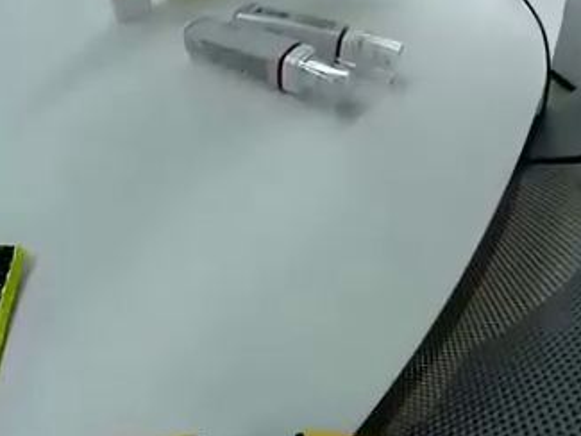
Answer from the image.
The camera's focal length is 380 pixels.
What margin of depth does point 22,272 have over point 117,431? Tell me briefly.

Around 34 millimeters deeper.

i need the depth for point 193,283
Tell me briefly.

Its depth is about 157 millimeters.

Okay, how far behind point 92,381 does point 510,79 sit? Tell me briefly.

Looks like 151 millimeters.

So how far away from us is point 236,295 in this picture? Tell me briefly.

Maybe 155 millimeters.

